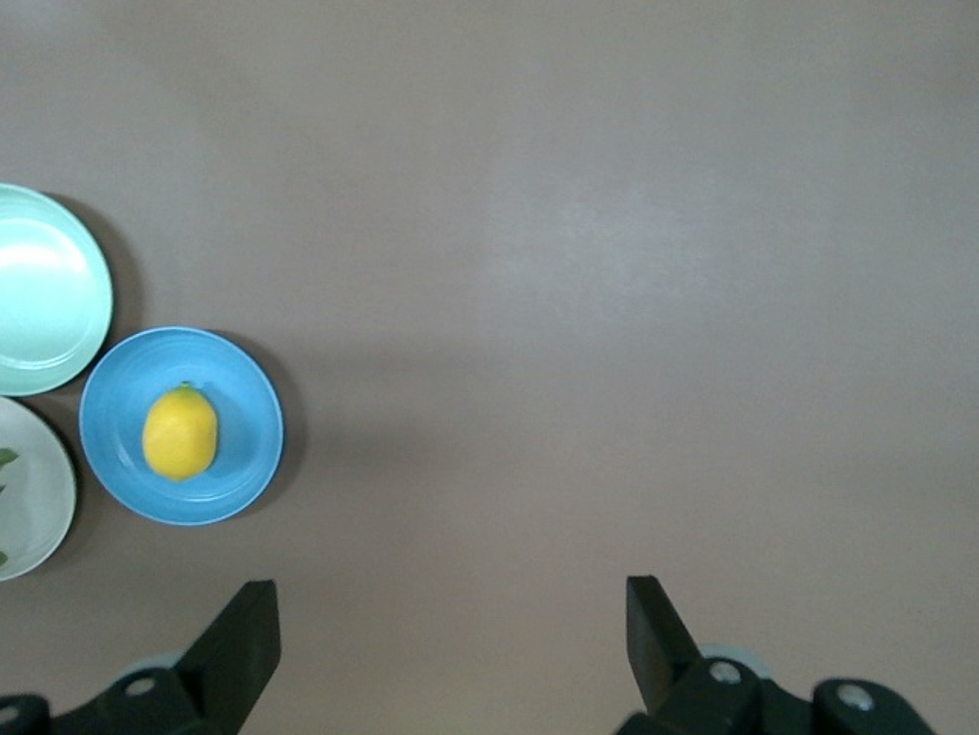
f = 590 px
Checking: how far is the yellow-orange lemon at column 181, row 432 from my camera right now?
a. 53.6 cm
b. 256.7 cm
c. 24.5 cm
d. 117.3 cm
a.

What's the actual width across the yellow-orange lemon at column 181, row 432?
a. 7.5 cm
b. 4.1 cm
a.

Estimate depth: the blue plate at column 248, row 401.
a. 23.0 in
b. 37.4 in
a.

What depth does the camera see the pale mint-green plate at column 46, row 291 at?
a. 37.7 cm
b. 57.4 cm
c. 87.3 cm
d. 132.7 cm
b.

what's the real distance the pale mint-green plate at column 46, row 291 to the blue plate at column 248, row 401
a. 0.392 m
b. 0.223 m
b.

